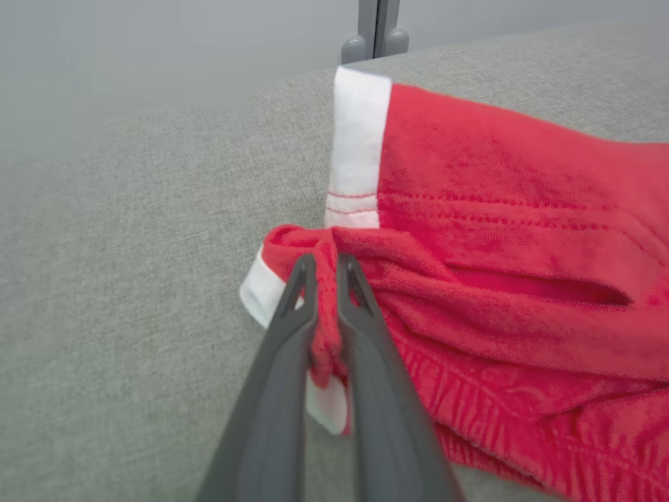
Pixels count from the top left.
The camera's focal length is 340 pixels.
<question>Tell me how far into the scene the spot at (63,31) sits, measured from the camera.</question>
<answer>38.8 centimeters</answer>
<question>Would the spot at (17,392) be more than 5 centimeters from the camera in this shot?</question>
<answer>yes</answer>
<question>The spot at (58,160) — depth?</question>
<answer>20.6 centimeters</answer>
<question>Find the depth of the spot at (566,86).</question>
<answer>21.4 centimeters</answer>
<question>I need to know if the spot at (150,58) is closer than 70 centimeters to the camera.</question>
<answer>yes</answer>
